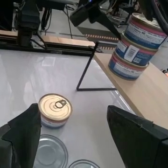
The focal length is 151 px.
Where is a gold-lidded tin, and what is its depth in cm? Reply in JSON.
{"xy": [54, 109], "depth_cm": 37.2}
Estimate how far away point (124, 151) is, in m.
0.08
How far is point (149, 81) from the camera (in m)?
0.38
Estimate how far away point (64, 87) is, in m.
0.51
